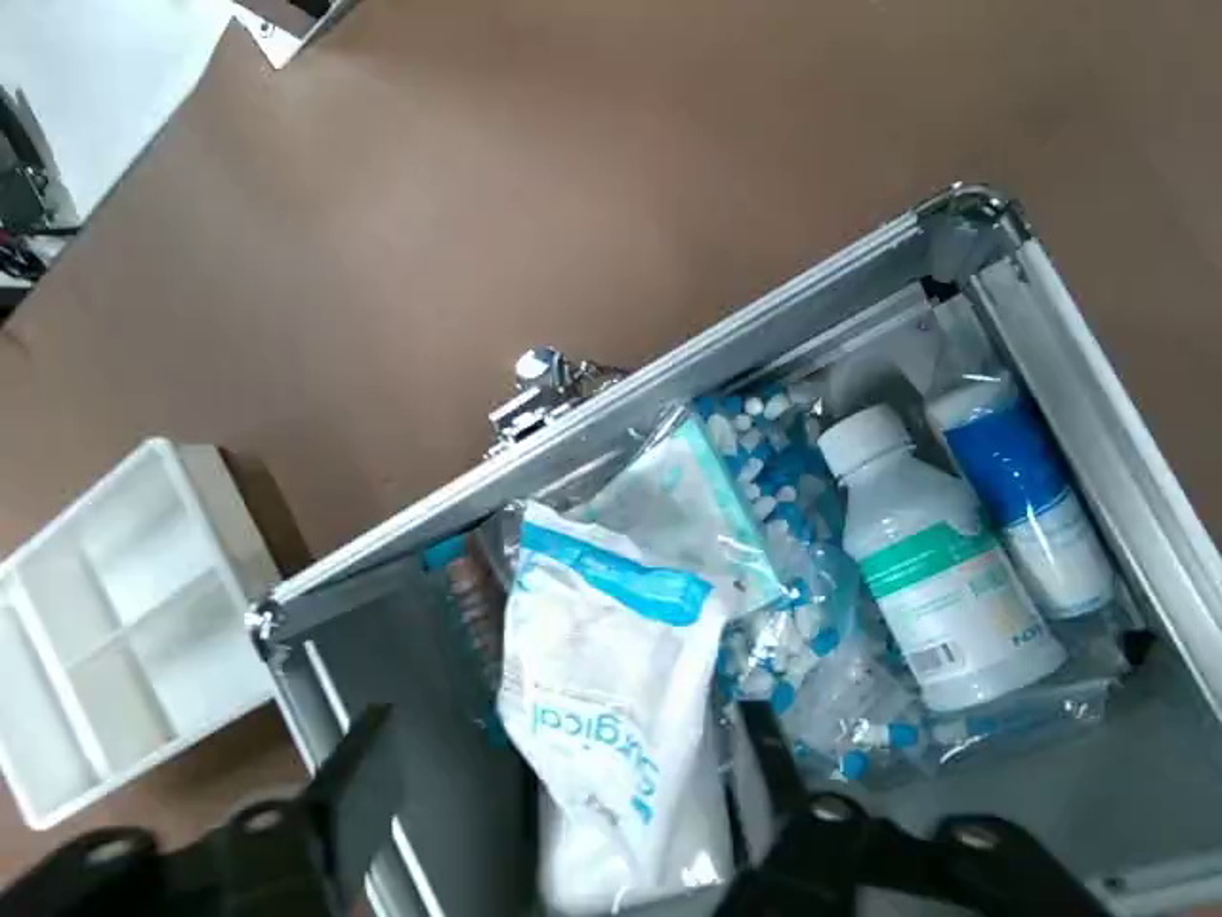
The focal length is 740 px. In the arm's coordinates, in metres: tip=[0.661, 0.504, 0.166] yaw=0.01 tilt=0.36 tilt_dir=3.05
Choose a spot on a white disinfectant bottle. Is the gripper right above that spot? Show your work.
White disinfectant bottle: pixel (974, 639)
Going straight down, the gripper lands at: (674, 620)
Offset right in the picture ≈ 0.087 m
Offset up in the picture ≈ -0.006 m
Picture right, in the arm's axes = (cos(yaw), sin(yaw)) = (cos(0.01), sin(0.01)) = (1.000, 0.010)
Picture up, in the arm's axes = (-sin(yaw), cos(yaw)) = (-0.010, 1.000)
Move = offset right × picture right + offset up × picture up = 0.087 × (1.000, 0.010) + (-0.006) × (-0.010, 1.000) = (0.087, -0.005) m
Target = tip + move = (0.661, 0.504) + (0.087, -0.005) = (0.748, 0.499) m
Distance to move = √(0.087² + (-0.005)²) = 0.087 m
Lined up (within 0.02 m)? 0.087 ≥ 0.02, so no
